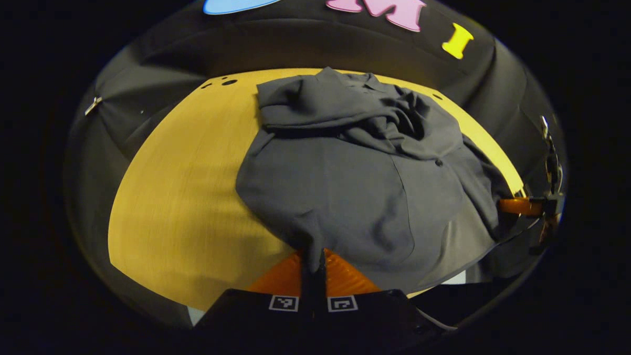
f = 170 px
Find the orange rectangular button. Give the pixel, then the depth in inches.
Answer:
The camera can't see the orange rectangular button from here.
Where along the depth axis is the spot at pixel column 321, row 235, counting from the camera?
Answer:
around 6.1 inches
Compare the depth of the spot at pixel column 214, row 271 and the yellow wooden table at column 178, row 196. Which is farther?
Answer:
the yellow wooden table at column 178, row 196
